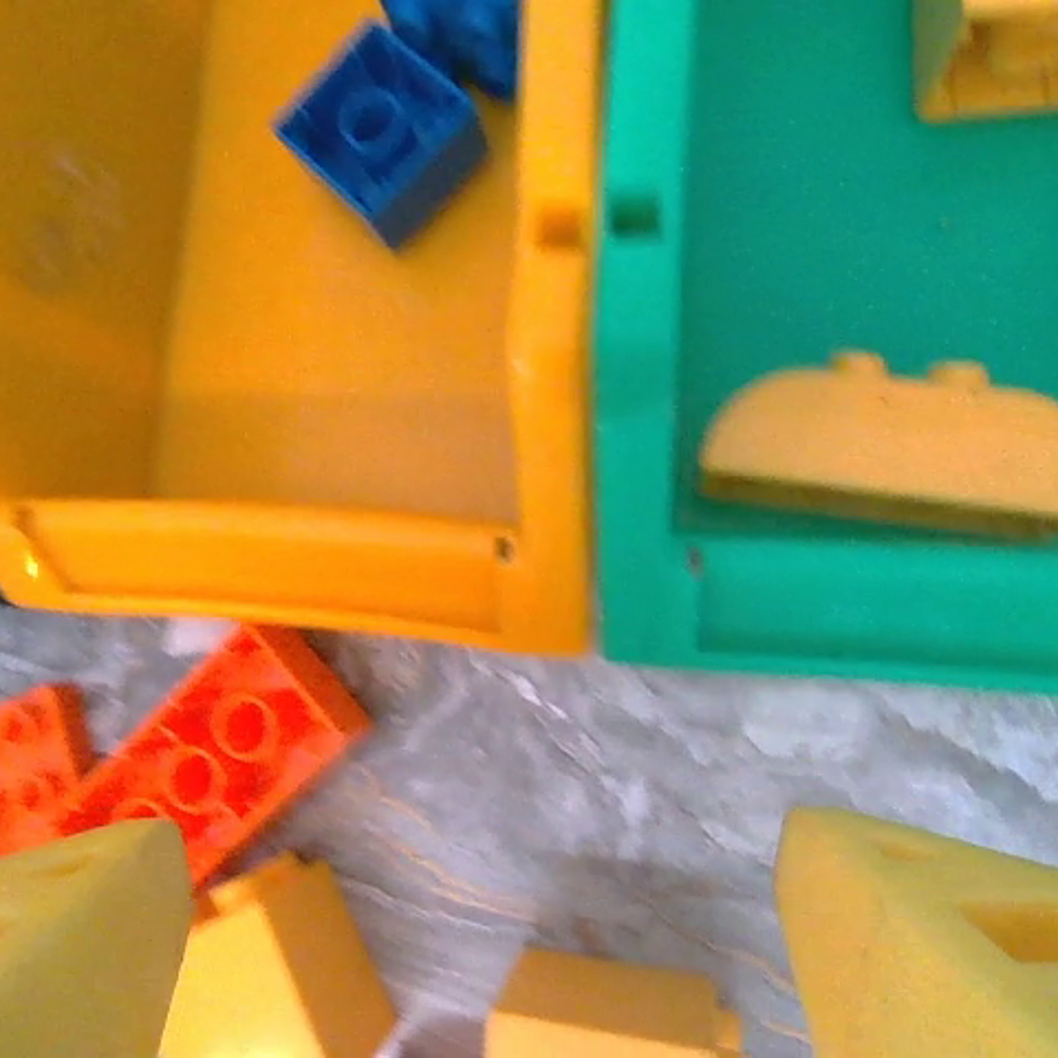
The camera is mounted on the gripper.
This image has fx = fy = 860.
Input: How far should the jaws open to grab the small blue brick near <389, 131>?
A) 4 centimetres
B) 5 centimetres
Output: A
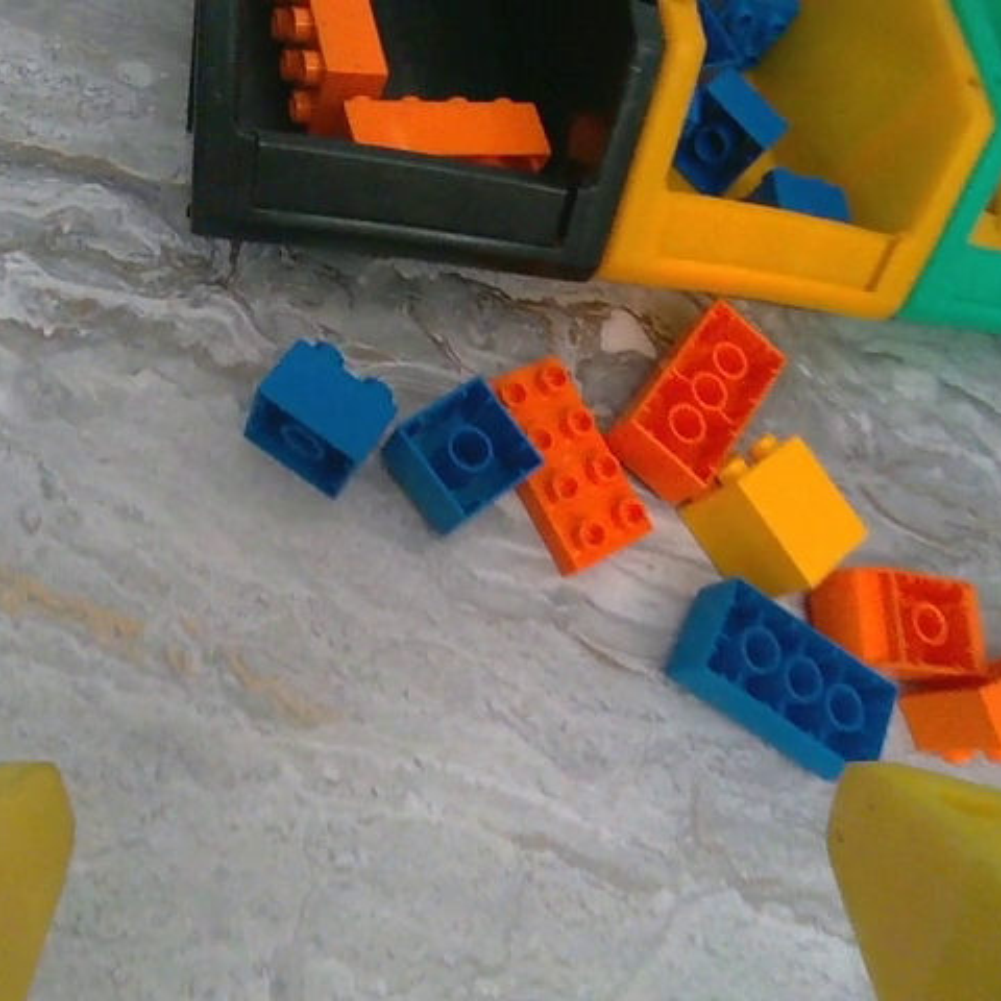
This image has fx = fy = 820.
Input: How far should the jaws open to grab the yellow-orange lego near <776, 526>?
A) 4 centimetres
B) 3 centimetres
Output: A
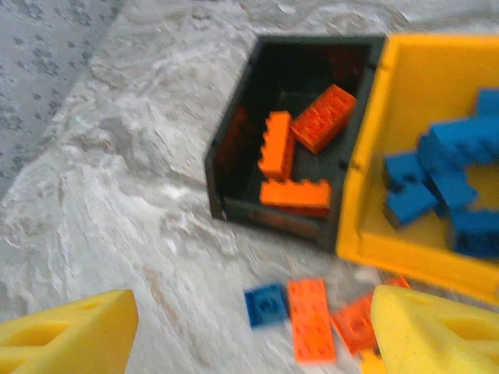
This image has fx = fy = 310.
Input: How far should the jaws open to grab the red-orange studded plastic brick near <324, 118>?
A) 2 centimetres
B) 4 centimetres
C) 1 centimetre
Output: B
